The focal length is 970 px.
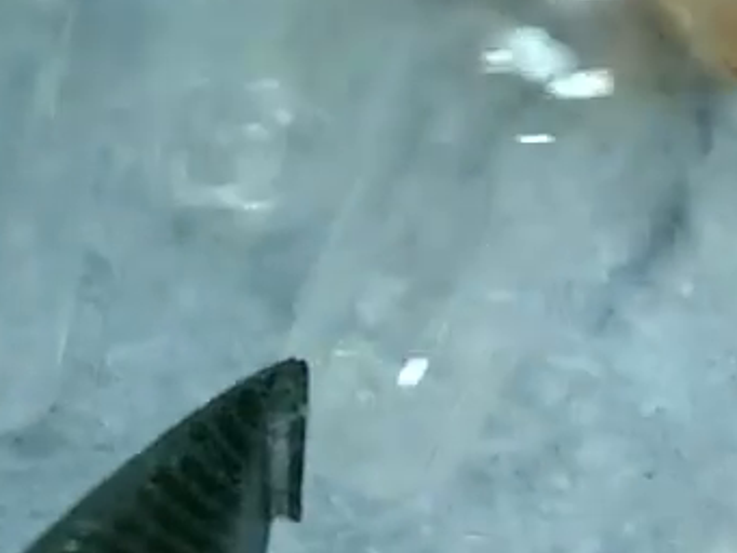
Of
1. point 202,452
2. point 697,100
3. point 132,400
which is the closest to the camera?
point 202,452

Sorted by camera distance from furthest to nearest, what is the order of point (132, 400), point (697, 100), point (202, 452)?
point (132, 400) > point (697, 100) > point (202, 452)

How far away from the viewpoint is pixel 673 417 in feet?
0.70

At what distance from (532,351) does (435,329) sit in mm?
22

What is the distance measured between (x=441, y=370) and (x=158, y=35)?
91 mm

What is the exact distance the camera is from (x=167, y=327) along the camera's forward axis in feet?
0.69

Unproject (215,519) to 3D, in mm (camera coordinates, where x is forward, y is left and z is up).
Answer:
(100, 15, -24)

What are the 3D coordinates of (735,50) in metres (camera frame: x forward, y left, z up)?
(0.188, -0.073, 0.045)

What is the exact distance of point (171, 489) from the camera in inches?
4.02

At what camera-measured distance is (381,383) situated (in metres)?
0.21

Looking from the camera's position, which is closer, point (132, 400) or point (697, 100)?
point (697, 100)

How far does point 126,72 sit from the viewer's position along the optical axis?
19.4cm

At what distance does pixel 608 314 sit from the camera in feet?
0.68

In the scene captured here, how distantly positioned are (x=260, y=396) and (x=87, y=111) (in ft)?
0.34

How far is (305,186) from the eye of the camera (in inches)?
7.88

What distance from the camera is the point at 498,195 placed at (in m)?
0.20

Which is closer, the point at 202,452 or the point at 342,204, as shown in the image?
the point at 202,452

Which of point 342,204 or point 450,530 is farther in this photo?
point 450,530

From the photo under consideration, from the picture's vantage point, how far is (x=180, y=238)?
8.00 inches

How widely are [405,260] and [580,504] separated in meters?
0.07

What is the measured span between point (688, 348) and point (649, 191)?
0.04m

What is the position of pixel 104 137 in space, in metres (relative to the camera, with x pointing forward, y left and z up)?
(0.198, 0.053, 0.028)

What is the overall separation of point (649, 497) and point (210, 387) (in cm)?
10.0
